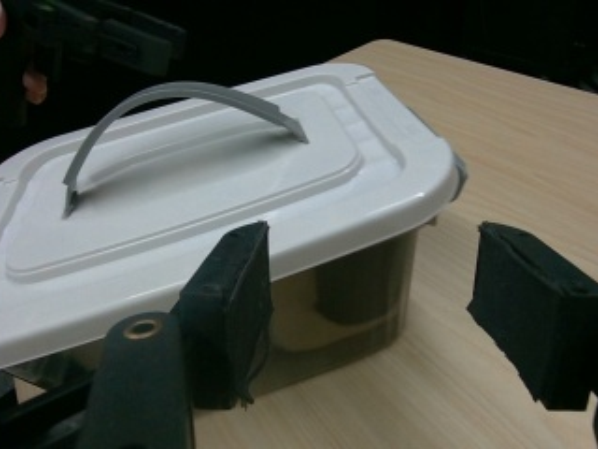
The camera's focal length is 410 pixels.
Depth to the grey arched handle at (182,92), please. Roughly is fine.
roughly 0.21 meters
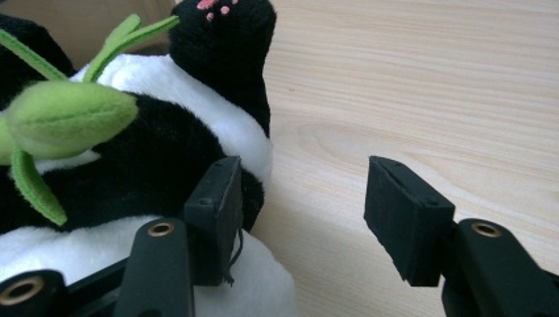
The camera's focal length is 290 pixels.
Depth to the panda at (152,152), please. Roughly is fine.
roughly 0.09 meters
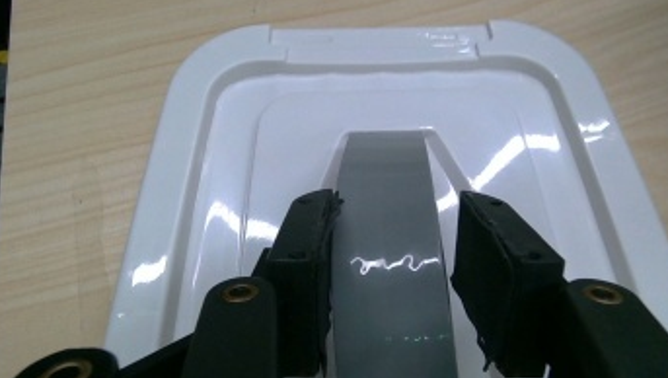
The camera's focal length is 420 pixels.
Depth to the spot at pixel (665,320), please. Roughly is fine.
roughly 0.12 meters
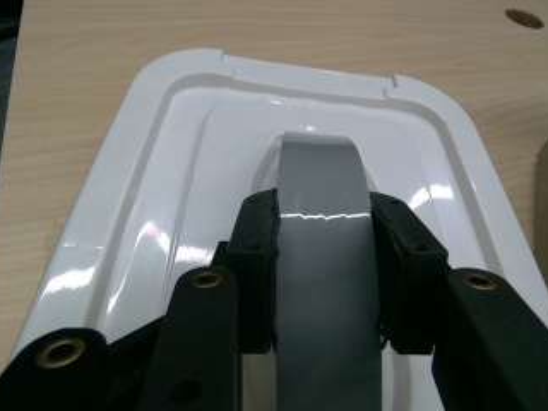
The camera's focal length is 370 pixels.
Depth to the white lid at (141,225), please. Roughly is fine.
roughly 0.14 meters
